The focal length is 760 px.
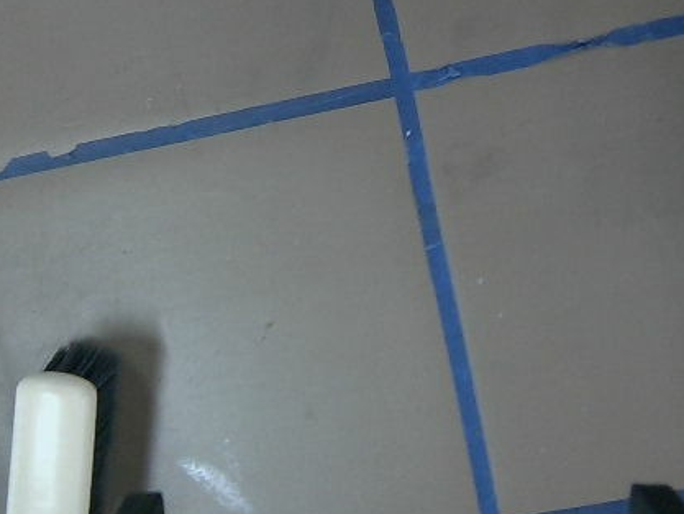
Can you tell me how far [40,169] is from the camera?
39.6 centimetres

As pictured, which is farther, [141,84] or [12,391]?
[12,391]

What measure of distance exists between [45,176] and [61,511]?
167 millimetres

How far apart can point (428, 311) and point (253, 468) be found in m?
0.124

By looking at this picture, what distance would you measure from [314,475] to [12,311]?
0.182 m

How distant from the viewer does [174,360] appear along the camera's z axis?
402 mm

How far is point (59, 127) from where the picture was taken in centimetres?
39.2

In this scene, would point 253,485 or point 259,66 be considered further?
point 253,485

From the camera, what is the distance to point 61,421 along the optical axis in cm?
35.8

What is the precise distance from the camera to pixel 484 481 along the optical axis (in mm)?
396

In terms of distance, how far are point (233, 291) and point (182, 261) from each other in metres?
0.031

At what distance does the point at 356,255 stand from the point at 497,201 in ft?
0.247

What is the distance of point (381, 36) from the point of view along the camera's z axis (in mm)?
375

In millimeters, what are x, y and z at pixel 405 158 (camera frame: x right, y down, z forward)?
(32, -49, 381)

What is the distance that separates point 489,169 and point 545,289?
0.216ft

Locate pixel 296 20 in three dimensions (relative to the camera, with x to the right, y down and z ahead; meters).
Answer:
(-0.023, -0.118, 0.377)

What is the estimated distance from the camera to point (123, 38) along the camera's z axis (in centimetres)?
38.5

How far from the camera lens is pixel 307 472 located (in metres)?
0.402

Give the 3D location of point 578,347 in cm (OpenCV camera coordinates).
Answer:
(11.8, 4.5, 38.4)

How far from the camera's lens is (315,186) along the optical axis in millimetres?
385

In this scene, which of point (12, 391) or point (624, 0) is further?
point (12, 391)
